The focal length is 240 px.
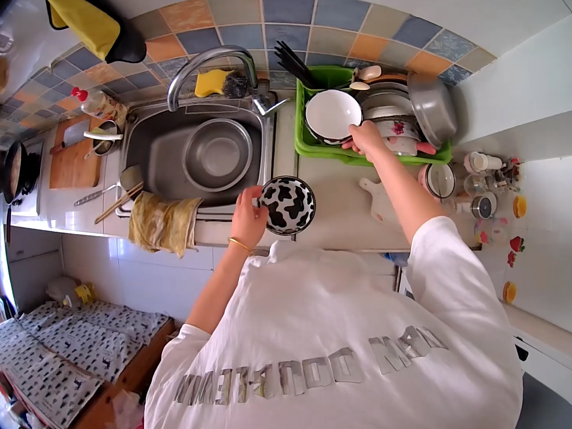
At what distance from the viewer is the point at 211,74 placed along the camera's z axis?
535 millimetres

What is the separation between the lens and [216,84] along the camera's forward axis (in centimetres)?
54.4

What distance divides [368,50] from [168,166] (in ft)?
2.621

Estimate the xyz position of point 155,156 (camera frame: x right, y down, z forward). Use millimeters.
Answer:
(-516, -230, 822)

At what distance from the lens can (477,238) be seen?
2.016ft

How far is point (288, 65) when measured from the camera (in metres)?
0.431

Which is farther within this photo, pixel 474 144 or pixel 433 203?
pixel 474 144

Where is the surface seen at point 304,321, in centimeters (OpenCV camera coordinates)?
(2.0, 12.1, 24.9)

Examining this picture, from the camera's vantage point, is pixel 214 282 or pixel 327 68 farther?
pixel 327 68

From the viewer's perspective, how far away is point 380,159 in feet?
1.323

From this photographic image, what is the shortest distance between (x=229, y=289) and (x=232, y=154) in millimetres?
577

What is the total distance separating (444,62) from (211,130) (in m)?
0.796

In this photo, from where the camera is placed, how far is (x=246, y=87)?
1.752ft

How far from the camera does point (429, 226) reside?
326 mm

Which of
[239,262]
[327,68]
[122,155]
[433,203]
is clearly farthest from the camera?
[122,155]

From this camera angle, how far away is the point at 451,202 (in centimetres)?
67.9

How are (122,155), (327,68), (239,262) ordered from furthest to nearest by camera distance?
(122,155), (327,68), (239,262)

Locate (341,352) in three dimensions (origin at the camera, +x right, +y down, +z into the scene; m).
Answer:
(0.054, 0.137, 0.203)

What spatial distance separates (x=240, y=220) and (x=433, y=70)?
0.601m

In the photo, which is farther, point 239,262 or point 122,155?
point 122,155

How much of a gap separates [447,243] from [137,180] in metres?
0.849

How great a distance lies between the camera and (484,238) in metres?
0.571

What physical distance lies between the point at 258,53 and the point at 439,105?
1.439 feet
